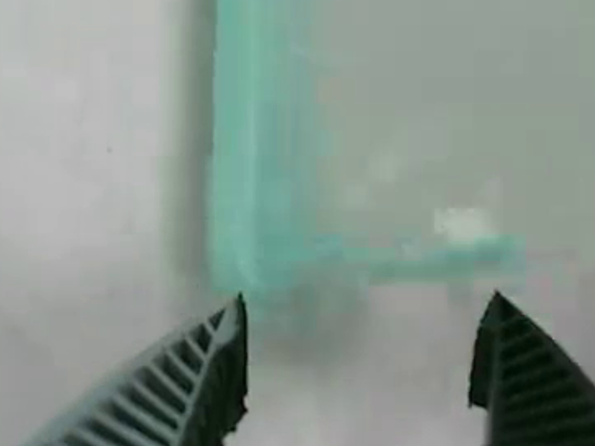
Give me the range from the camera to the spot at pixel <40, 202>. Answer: 6.8 in
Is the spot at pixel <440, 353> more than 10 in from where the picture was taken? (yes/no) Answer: No
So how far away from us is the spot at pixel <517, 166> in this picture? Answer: 6.3 in
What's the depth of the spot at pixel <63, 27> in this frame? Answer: 7.0 in
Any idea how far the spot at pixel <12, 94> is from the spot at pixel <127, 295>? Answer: 2.2 in
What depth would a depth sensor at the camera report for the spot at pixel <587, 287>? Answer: 6.2 in
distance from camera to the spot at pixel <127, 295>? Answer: 6.6 in
